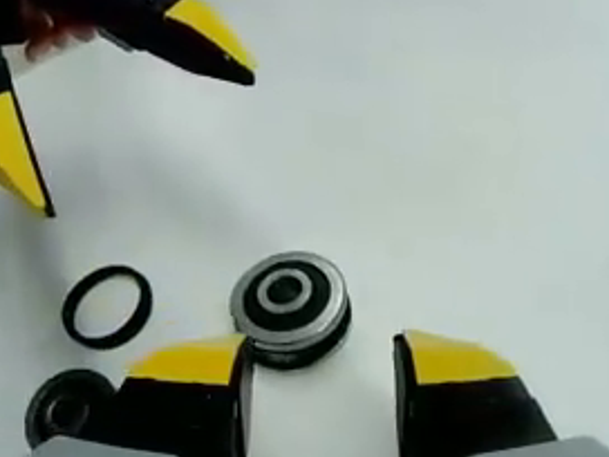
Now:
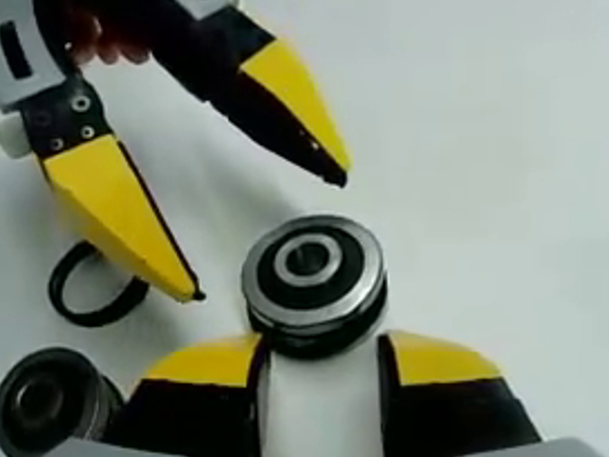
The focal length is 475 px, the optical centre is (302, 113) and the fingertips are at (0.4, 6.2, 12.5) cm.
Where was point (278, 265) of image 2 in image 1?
[261, 294]
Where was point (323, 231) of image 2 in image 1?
[297, 267]
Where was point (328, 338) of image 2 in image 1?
[302, 354]
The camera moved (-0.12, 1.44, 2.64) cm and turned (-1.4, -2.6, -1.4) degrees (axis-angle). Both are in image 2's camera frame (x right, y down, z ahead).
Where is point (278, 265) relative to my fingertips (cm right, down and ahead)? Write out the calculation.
In image 1: (261, 294)
Lens distortion: too large to triangulate
Depth by eye: about 13.2 cm
Right of the camera: about -0.7 cm
Down from the camera: about 4.4 cm
Offset = (right, down, depth) - fingertips = (-0.7, 4.4, 13.2) - (0.4, 6.2, 12.5) = (-1.1, -1.8, 0.7) cm
Between the fingers? maybe
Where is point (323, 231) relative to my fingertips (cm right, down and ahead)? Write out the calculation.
In image 1: (297, 267)
Lens distortion: too large to triangulate
Depth by eye: about 14.0 cm
Right of the camera = (x - centre x) * depth / focal length = (323 - 302) * 14.0 / 475 = 0.6 cm
Down from the camera = (y - centre y) * depth / focal length = (231 - 113) * 14.0 / 475 = 3.5 cm
Offset = (right, down, depth) - fingertips = (0.6, 3.5, 14.0) - (0.4, 6.2, 12.5) = (0.2, -2.7, 1.5) cm
Between the fingers? no
